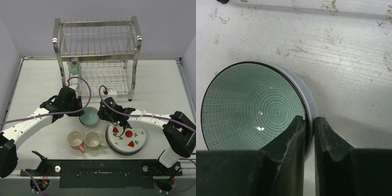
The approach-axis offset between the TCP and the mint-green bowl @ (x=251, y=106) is 3.4 cm.
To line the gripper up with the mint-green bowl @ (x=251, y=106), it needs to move 6.3 cm to the left.
